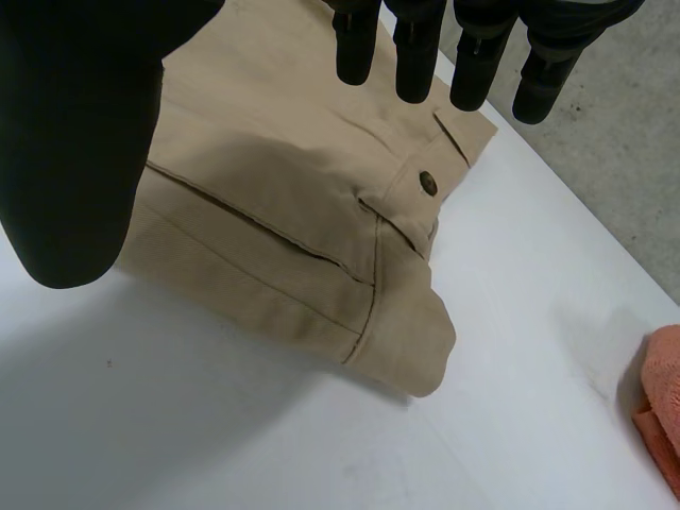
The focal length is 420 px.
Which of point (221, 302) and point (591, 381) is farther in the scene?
point (591, 381)

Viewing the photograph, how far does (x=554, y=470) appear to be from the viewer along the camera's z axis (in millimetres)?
217

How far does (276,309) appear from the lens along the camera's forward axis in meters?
0.165

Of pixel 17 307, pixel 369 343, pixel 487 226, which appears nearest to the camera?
pixel 17 307

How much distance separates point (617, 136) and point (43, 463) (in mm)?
679

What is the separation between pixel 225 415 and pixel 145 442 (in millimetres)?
26

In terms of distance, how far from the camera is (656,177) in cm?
54.9

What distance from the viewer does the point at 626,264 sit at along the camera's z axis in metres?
0.541

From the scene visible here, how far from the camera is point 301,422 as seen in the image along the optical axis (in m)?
0.153

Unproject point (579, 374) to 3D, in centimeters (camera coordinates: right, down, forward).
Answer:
(17.0, 8.6, 29.0)

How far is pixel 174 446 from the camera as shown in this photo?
125 millimetres

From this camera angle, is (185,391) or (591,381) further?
(591,381)

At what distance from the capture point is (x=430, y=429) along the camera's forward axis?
18.7 centimetres

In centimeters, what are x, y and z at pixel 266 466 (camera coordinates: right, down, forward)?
(-2.3, 7.1, 13.7)

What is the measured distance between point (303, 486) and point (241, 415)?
1.23 inches

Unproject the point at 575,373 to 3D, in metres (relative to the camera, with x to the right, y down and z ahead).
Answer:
(0.165, 0.084, 0.287)

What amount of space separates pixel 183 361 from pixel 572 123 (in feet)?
2.073

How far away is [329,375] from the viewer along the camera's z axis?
0.567ft

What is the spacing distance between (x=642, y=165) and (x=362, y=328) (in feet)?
1.863

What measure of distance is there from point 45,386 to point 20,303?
0.027 meters

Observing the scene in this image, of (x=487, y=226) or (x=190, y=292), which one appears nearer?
(x=190, y=292)

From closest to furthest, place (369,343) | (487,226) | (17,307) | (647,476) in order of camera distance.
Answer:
(17,307), (369,343), (647,476), (487,226)

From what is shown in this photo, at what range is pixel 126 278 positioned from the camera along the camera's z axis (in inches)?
5.84
